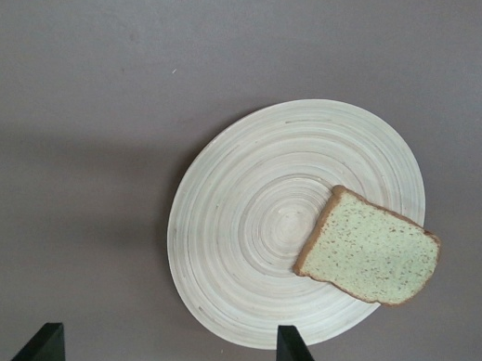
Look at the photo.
Which way along the image's horizontal axis does the plate at column 253, row 194 need to go to meet the bread? Pick left or right.
A. left B. right
B.
Hey, if I nudge the gripper 4 in forward, are the fingertips going to end up past the bread?
A. No B. Yes
A.
Would a 16 in advance of the gripper push its fingertips past the spot where they're even with the plate at column 253, row 194?
A. Yes B. No
A.
